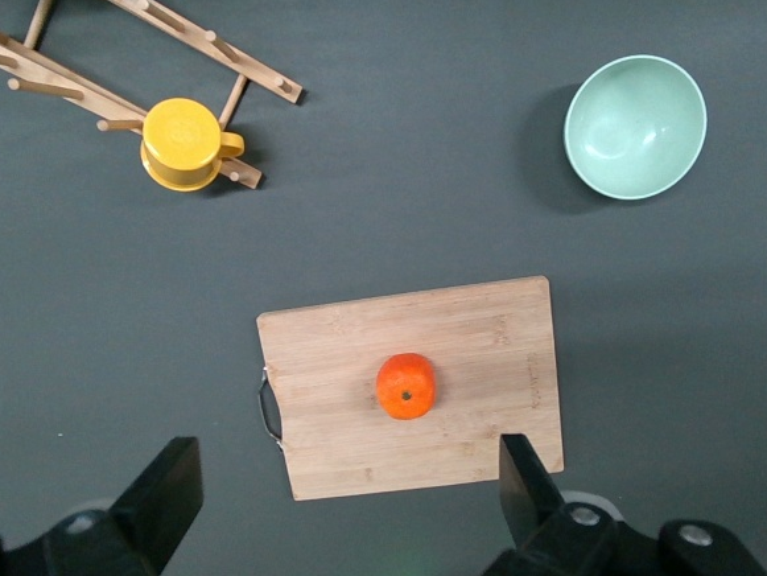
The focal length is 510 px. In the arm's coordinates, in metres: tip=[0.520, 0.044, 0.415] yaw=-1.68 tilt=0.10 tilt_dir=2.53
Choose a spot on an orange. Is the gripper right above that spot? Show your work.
Orange: pixel (404, 385)
Where the gripper would land: (392, 266)
Offset right in the picture: about 0.014 m
Offset up in the picture: about -0.115 m
Picture right, in the arm's axes = (cos(yaw), sin(yaw)) = (cos(-1.68), sin(-1.68)) = (-0.109, -0.994)
Picture up, in the arm's axes = (-sin(yaw), cos(yaw)) = (0.994, -0.109)
Move = offset right * picture right + offset up * picture up = 0.014 * (-0.109, -0.994) + (-0.115) * (0.994, -0.109) = (-0.116, -0.001) m
Target = tip + move = (0.520, 0.044) + (-0.116, -0.001) = (0.404, 0.043) m
Length of the move = sqrt((-0.116)^2 + (-0.001)^2) = 0.116 m
Lined up (within 0.02 m)? 0.116 >= 0.02, so no
